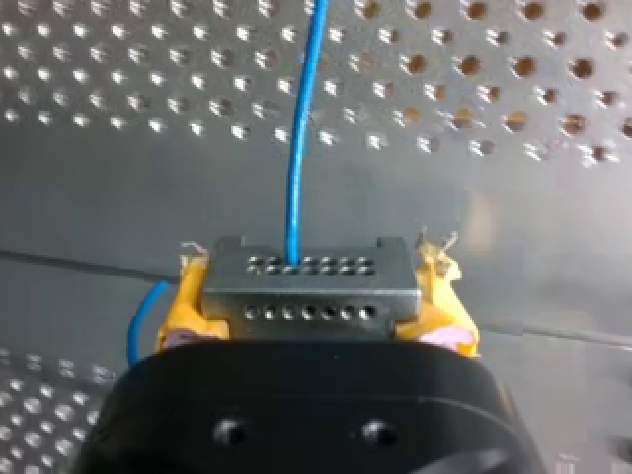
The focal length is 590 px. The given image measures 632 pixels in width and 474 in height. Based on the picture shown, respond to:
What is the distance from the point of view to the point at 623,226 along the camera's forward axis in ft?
0.760

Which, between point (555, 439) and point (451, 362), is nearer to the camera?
point (451, 362)

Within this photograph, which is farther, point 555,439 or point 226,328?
point 555,439

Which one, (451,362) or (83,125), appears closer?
(451,362)

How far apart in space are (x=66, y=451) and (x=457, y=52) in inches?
11.29

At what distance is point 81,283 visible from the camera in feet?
1.012

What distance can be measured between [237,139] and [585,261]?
0.514ft

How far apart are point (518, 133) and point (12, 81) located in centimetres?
24.5

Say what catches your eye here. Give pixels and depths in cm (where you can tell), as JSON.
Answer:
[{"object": "table", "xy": [532, 198], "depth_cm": 24.0}, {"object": "blue cable", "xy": [299, 127]}, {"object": "connector", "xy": [309, 283], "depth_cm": 11.9}]

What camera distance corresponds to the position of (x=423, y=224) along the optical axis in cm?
25.4

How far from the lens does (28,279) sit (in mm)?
318

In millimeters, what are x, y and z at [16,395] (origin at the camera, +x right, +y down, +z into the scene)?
(-168, 89, 331)

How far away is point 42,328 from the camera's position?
0.320m

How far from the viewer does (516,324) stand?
0.249 meters

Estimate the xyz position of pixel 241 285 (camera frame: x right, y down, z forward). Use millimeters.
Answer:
(-15, 10, 119)

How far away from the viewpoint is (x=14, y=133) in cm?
30.7

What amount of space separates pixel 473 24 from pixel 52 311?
0.249 m

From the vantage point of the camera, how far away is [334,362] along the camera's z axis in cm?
8.7
